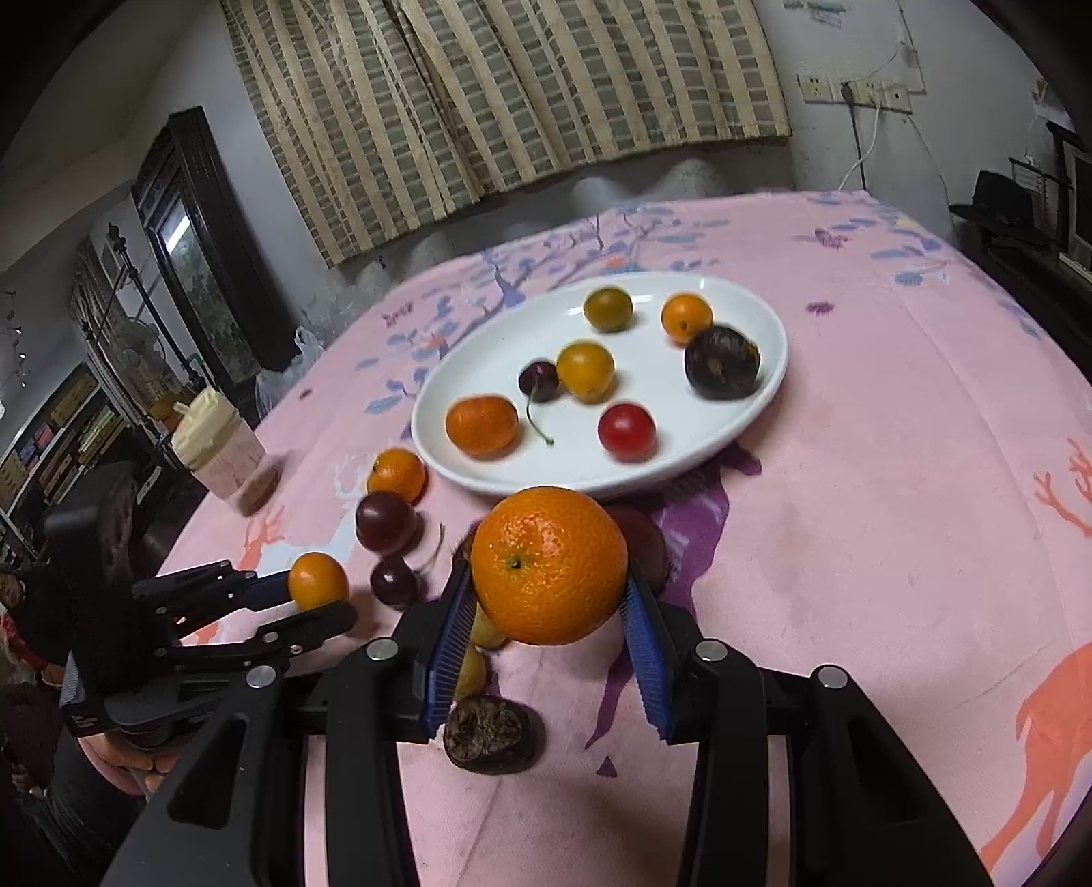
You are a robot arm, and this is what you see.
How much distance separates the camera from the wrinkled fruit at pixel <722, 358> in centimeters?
around 20.6 centimeters
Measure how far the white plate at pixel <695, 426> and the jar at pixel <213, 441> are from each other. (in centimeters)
around 40.1 centimeters
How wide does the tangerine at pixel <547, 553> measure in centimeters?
around 4.2 centimeters
